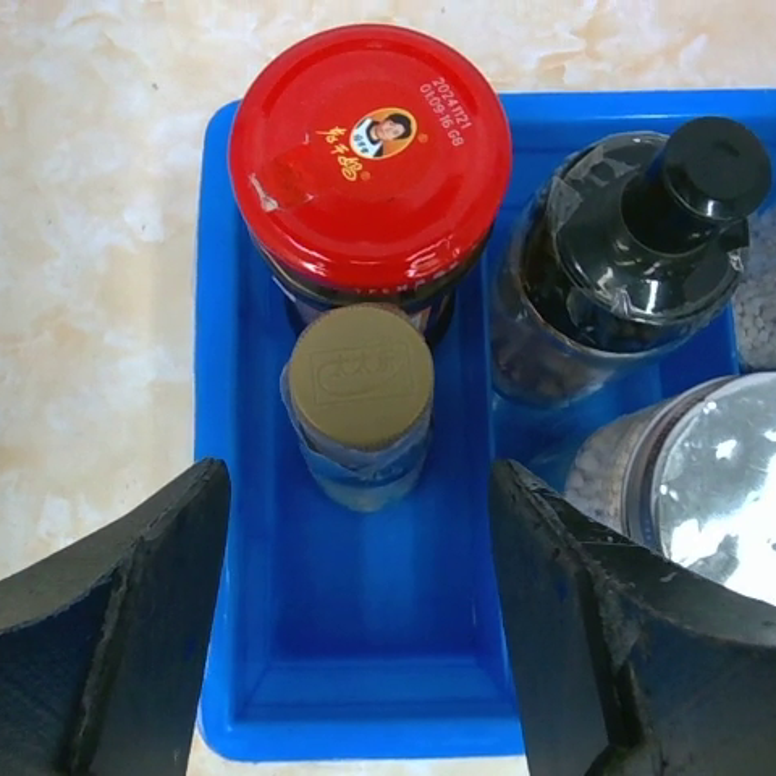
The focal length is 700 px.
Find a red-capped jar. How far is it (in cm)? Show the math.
Position in the image: (371, 133)
Opposite edges: (230, 161), (503, 195)
Apparent size = √((503 - 230)² + (195 - 161)²) = 275 px
Physical size ≈ 6.1 cm
Distance from the camera = focal length × physical size / apparent size = 700 × 6.1 / 275 = 15.5 cm
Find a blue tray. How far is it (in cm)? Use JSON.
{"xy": [356, 663], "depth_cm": 26.9}
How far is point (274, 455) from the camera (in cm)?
28.5
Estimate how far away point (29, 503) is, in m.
0.29
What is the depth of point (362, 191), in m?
0.15
